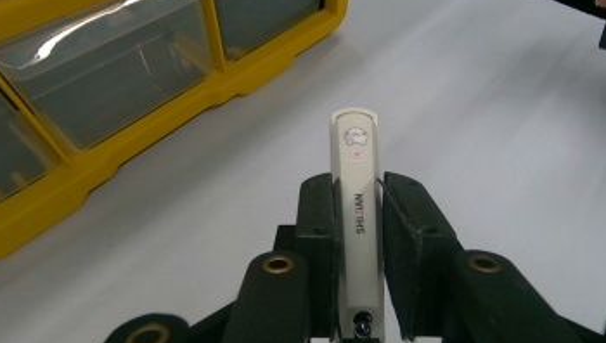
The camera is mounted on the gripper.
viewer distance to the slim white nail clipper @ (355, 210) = 91 mm
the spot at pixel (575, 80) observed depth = 332 mm
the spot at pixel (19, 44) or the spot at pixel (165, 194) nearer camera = The spot at pixel (19, 44)
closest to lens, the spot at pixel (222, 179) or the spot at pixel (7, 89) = The spot at pixel (7, 89)
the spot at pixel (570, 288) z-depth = 220 mm
